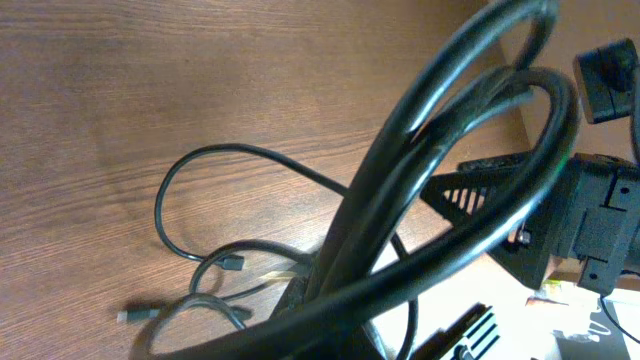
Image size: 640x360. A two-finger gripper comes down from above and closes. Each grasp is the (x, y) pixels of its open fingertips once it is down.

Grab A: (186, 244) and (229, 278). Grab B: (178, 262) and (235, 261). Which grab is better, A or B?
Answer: A

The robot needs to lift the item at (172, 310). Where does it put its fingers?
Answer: [[178, 272], [238, 296]]

